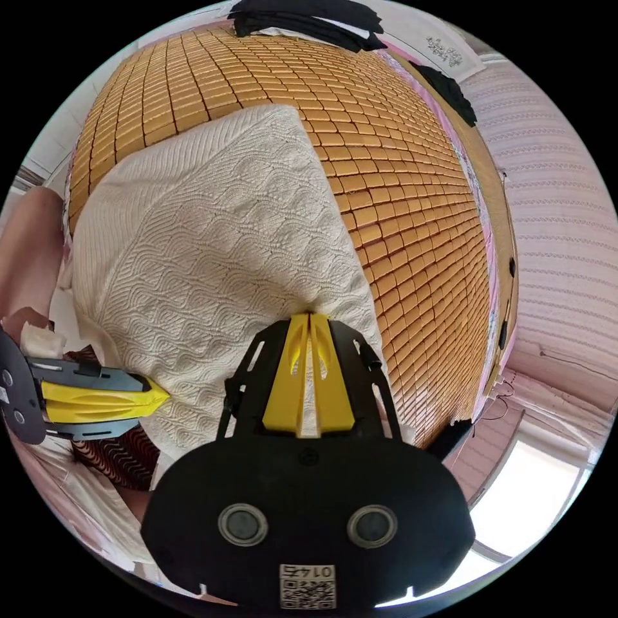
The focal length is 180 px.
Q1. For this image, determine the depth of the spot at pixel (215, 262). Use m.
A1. Estimated at 0.130 m.

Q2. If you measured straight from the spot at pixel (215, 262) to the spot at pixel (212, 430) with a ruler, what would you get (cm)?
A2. Straight line: 15.8 cm.

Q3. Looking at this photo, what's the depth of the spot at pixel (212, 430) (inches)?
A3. It's 5.6 in away.

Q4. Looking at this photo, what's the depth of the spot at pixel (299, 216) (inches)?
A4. The spot at pixel (299, 216) sits about 5.9 in away.

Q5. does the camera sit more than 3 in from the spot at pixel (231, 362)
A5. Yes.

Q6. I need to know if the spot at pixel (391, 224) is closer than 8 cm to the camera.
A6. No.

